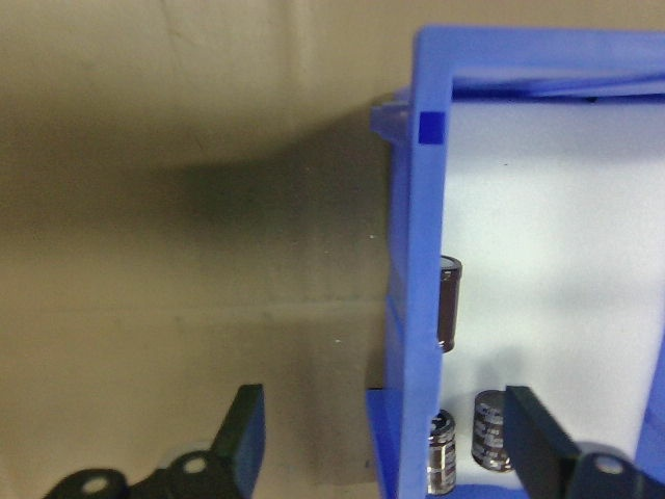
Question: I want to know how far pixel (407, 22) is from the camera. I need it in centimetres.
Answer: 27.3 cm.

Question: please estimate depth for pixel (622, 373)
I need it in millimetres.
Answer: It's roughly 331 mm from the lens.

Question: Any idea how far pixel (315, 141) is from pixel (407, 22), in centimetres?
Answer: Looks like 8.5 cm.

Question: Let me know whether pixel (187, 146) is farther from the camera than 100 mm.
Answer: yes

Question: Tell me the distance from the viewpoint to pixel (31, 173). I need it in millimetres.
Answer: 287 mm.

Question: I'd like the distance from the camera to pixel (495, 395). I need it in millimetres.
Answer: 325 mm, roughly.

